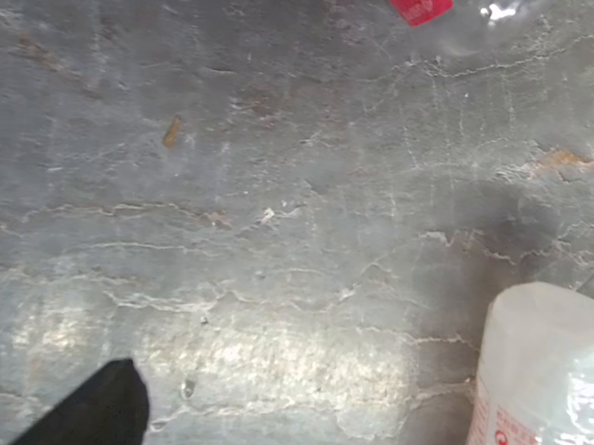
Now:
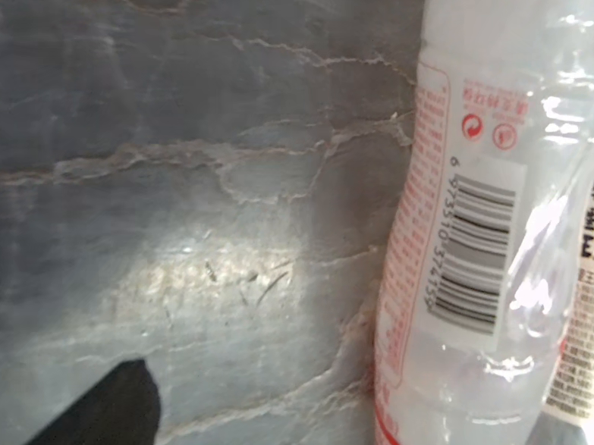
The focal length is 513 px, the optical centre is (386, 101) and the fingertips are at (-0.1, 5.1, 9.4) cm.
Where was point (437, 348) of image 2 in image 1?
out of view
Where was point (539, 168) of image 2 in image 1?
out of view
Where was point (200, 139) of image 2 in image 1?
[328, 392]
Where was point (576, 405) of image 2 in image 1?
out of view
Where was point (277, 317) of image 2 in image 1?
out of view
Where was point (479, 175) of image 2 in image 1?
out of view
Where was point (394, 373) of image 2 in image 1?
out of view
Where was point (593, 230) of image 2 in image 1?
out of view
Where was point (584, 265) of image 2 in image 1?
out of view
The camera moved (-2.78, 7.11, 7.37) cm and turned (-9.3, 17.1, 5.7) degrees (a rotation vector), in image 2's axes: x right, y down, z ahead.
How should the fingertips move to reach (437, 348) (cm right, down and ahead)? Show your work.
In image 1: out of view, so can't triangulate
Depth ≈ 13.3 cm
Right of the camera ≈ 1.3 cm
Down from the camera ≈ 6.0 cm
From the fingertips = (right, down, depth) - fingertips = (1.3, 6.0, 13.3) - (-0.1, 5.1, 9.4) = (1.4, 0.9, 3.9) cm
Would the fingertips close on that exact spot? no
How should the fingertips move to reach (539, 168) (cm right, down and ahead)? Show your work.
In image 1: out of view, so can't triangulate
Depth ≈ 12.2 cm
Right of the camera = (x - centre x) * depth / focal length = (539 - 386) * 12.2 / 513 = 3.6 cm
Down from the camera = (y - centre y) * depth / focal length = (168 - 101) * 12.2 / 513 = 1.6 cm
From the fingertips = (right, down, depth) - fingertips = (3.6, 1.6, 12.2) - (-0.1, 5.1, 9.4) = (3.7, -3.5, 2.8) cm
Would the fingertips close on that exact spot? no
